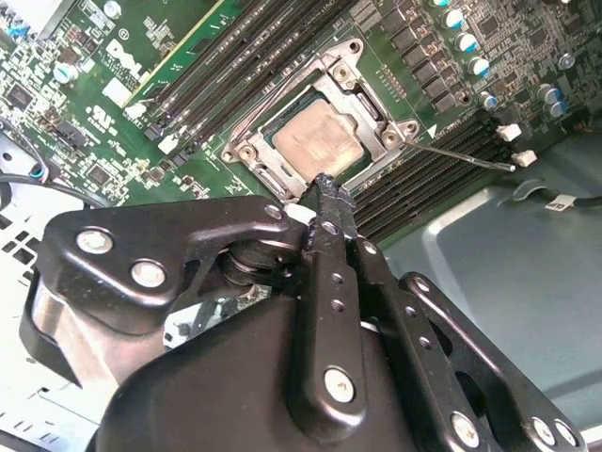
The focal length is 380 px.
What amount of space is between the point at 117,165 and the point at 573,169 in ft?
0.869

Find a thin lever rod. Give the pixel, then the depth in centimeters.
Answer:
(465,157), 22.3 centimeters

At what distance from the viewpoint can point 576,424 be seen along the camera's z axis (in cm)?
13.1

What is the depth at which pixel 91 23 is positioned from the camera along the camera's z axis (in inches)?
7.47

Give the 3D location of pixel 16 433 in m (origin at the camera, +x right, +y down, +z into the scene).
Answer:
(-0.192, 0.142, 0.251)

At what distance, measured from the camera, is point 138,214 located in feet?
0.269

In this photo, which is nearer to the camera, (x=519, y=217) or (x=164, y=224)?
(x=164, y=224)

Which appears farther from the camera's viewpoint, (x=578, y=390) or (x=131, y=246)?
(x=578, y=390)

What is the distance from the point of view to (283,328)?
3.07 inches

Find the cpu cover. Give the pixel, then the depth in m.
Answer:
(352, 120), 0.208 m

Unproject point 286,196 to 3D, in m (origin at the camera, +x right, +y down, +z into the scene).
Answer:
(-0.008, -0.018, 0.236)

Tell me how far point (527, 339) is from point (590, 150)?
0.114m

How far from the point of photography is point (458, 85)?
0.662ft

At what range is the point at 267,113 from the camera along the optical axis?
211mm

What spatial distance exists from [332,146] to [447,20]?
83mm

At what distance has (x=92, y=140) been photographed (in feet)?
0.737

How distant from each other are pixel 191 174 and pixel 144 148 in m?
0.032

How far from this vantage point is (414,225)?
0.824 feet

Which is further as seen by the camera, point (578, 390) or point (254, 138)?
point (254, 138)
